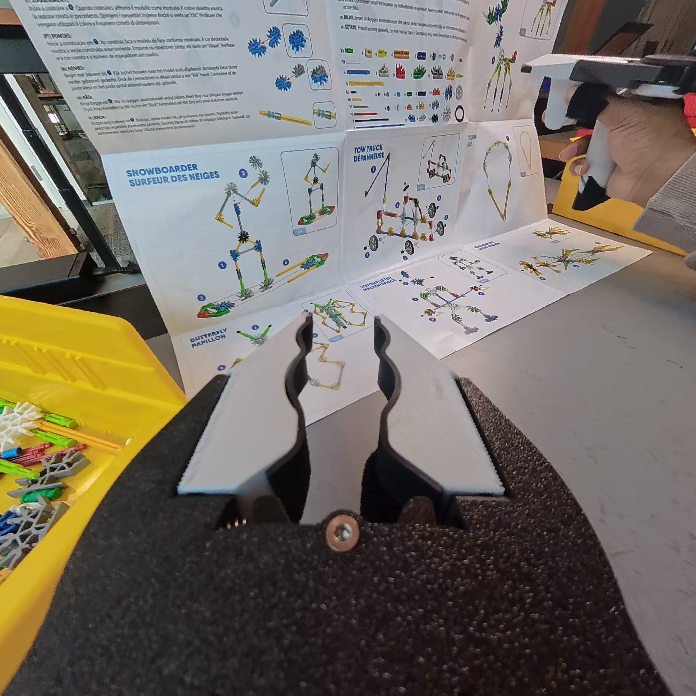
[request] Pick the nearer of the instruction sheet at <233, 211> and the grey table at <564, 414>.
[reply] the grey table
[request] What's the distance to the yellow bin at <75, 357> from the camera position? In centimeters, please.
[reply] 15.4 cm
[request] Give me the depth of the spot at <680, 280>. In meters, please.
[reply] 0.333 m
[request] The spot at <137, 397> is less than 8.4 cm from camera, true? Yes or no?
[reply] no
